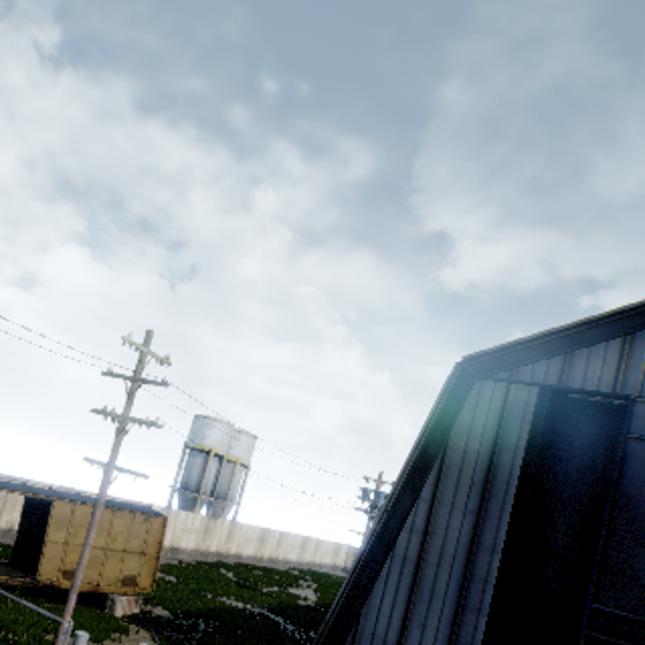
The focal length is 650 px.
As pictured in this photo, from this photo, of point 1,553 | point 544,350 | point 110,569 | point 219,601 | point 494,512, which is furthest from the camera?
point 219,601

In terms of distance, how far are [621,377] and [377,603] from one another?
9.11m

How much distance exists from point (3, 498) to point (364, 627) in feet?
70.5

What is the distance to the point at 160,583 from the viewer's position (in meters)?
32.5

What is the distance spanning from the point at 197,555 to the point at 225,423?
16074 millimetres

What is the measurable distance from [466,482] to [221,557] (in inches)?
1527

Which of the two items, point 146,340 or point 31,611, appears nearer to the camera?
point 146,340

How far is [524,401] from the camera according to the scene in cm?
1964

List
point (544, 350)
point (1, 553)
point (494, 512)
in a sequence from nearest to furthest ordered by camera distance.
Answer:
point (494, 512) → point (544, 350) → point (1, 553)

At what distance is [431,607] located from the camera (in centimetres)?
1825

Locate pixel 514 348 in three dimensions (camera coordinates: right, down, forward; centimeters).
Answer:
(532, 98, 2017)

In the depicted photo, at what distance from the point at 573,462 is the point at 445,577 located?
471 cm

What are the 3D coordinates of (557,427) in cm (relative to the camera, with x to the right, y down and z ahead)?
(639, 317, 1958)

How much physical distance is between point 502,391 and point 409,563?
223 inches

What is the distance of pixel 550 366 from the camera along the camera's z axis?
64.9 feet

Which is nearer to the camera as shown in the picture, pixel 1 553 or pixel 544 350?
pixel 544 350

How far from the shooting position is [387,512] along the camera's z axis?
19238 millimetres

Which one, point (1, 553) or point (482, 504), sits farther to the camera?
point (1, 553)

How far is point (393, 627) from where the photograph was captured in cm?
1832

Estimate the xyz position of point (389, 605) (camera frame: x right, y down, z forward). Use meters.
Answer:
(1.89, 8.35, 18.59)

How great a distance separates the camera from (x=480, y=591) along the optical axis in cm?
1806

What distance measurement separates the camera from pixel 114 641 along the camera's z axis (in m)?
19.8

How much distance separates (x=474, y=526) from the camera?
18.7 metres
